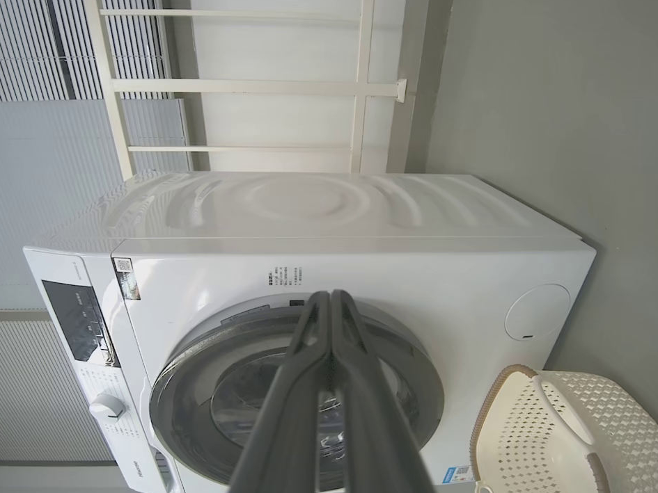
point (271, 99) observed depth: 1097 mm
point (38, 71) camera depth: 983 mm
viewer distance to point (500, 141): 752 mm
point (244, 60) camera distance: 1033 mm
